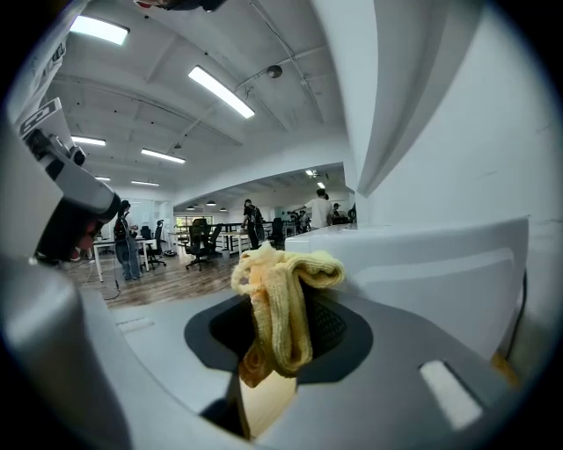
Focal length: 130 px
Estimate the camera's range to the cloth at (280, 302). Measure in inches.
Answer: ~2.7 in.
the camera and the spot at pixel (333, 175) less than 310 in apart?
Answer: Yes.
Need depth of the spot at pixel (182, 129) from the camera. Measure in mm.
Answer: ~2558 mm.
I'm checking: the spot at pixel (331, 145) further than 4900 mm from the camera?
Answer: No.
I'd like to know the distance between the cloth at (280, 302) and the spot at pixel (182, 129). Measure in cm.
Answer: ~429.1 cm.
